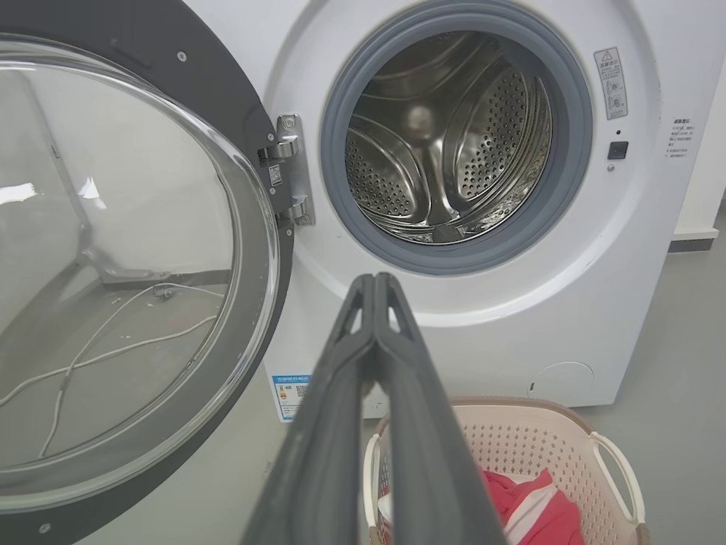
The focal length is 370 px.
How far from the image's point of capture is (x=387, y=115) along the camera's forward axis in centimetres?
78.3

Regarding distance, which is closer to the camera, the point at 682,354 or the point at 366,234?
the point at 366,234

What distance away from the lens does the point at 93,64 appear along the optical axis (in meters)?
0.252

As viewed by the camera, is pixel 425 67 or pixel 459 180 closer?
pixel 425 67

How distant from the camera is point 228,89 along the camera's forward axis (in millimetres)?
345

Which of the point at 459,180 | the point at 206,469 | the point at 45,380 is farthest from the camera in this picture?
the point at 459,180

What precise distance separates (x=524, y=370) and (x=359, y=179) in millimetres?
521

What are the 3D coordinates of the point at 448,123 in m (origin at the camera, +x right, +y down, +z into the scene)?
(0.184, -0.322, 0.785)

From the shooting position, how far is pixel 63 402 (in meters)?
0.293

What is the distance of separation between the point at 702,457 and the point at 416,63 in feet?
2.820

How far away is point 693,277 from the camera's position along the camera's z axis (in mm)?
1004

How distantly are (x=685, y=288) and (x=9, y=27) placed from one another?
1355 millimetres

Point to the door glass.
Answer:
[97,356]

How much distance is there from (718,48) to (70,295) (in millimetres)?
678

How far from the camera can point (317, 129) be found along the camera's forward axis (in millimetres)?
454

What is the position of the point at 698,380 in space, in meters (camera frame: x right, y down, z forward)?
(0.681, 0.222, 0.704)

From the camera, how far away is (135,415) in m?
0.333

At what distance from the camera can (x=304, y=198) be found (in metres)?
0.482
